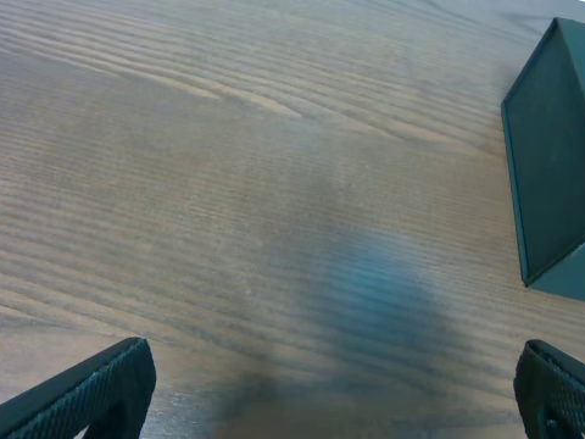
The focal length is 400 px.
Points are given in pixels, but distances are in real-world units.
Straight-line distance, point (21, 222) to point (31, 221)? 0.2 in
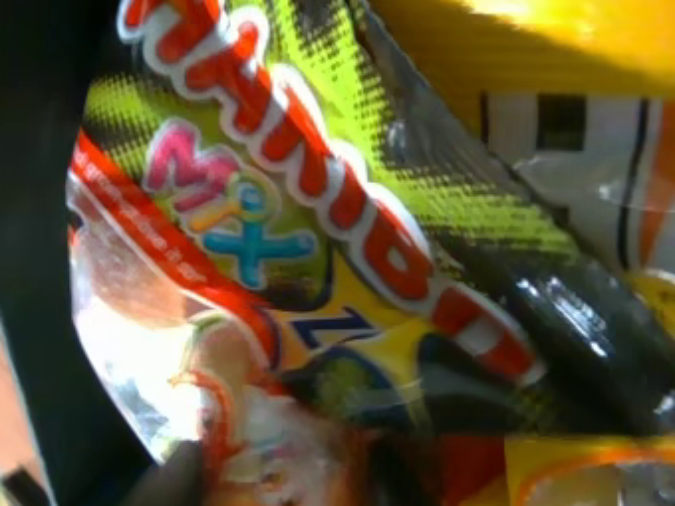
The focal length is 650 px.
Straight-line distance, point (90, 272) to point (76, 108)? 1.8 in
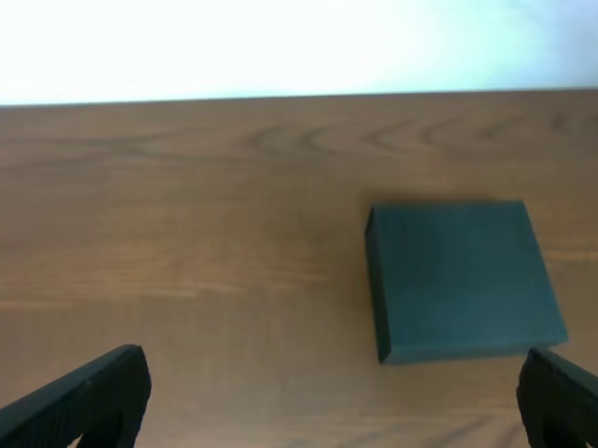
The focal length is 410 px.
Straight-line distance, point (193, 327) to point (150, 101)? 16.0 in
